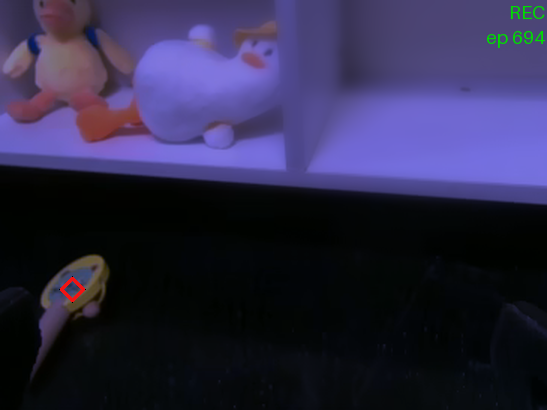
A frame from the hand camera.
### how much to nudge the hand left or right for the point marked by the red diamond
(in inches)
left by 5.5 in

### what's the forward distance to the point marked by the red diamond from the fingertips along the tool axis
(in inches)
6.9 in

